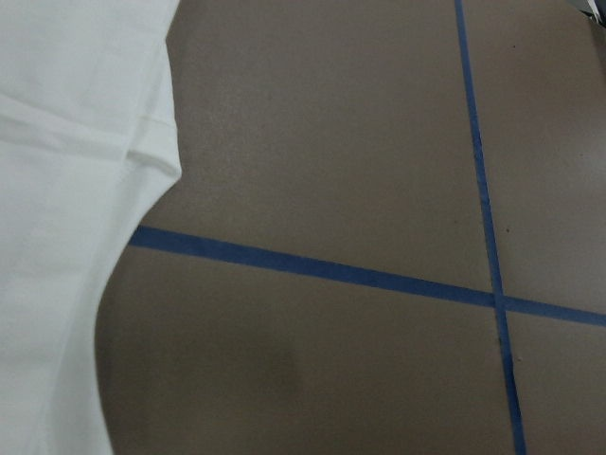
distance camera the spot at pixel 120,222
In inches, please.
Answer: The camera is 7.6 in from the spot at pixel 120,222.
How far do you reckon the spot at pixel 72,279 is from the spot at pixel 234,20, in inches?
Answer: My estimate is 7.1 in.
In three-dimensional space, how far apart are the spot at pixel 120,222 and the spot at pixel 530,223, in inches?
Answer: Somewhere around 12.0 in.
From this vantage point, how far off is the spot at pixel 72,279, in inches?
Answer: I'd estimate 6.9 in.
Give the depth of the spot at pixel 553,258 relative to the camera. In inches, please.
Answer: I'd say 13.8 in.
